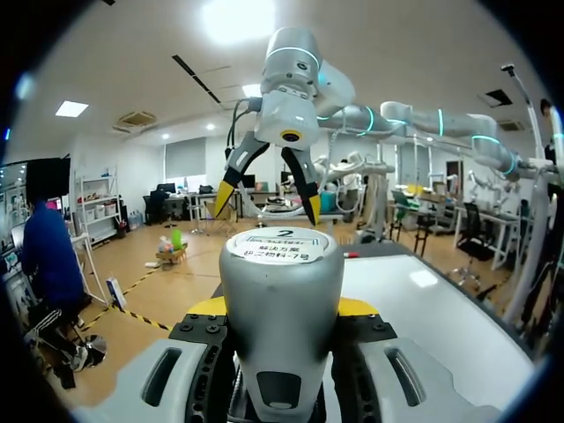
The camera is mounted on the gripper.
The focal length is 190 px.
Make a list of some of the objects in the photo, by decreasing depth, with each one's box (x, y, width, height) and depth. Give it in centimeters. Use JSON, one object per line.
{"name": "computer monitor", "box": [242, 174, 14, 15], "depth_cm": 478.5}
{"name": "computer monitor", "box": [157, 182, 19, 11], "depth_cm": 474.0}
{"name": "black office chair", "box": [148, 190, 20, 34], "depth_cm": 436.4}

